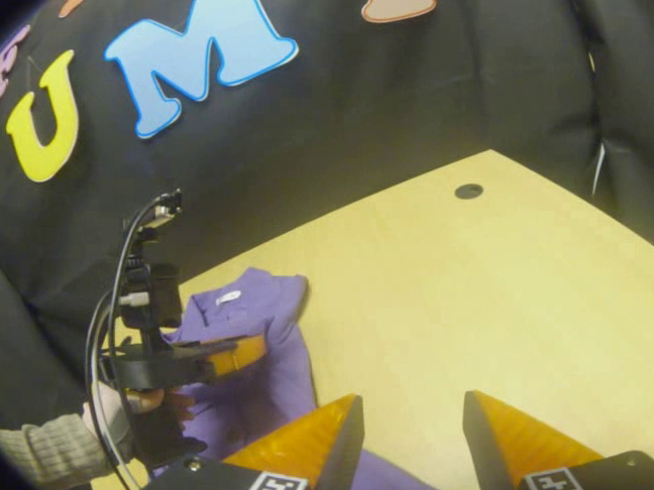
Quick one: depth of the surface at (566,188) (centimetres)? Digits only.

62.4

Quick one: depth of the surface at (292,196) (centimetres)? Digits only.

69.1

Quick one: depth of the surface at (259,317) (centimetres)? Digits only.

49.2

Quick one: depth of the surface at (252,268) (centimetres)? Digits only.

60.9

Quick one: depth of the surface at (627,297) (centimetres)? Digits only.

24.6

